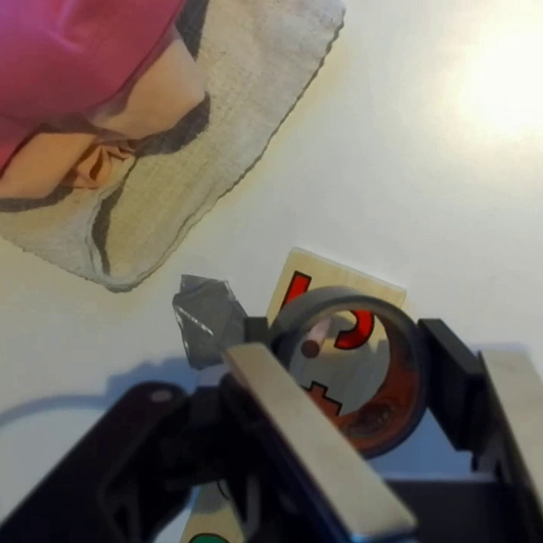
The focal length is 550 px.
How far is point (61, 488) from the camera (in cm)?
8.5
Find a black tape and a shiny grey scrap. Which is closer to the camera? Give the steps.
Black tape: at (406, 377), depth ≈ 16.6 cm
Shiny grey scrap: at (208, 320), depth ≈ 27.0 cm
Depths: 16.6 < 27.0
Closer: black tape
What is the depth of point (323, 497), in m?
0.078
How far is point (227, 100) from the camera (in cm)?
25.7
